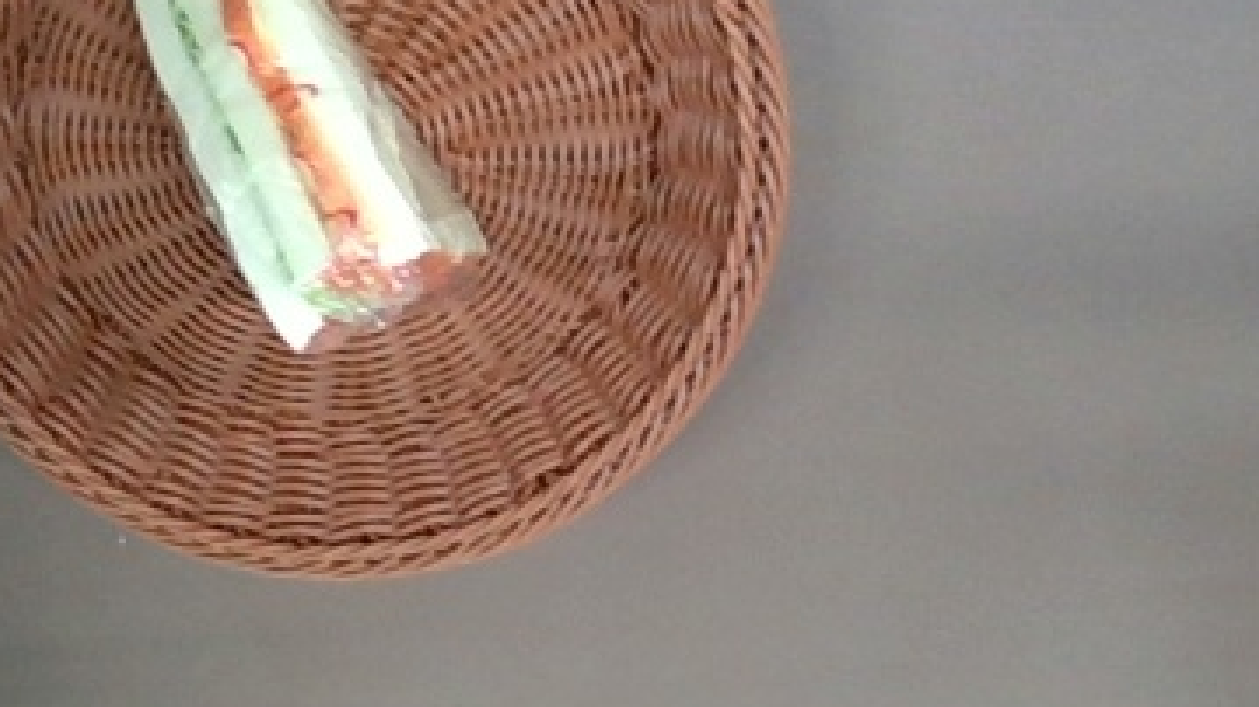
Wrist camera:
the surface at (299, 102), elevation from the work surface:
93mm
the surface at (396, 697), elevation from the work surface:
0mm
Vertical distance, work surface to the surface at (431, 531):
48mm
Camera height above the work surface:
475mm
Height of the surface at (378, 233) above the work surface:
120mm
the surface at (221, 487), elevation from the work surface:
36mm
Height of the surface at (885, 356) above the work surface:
0mm
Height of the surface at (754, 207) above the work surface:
55mm
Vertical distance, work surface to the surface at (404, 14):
21mm
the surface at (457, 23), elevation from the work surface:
18mm
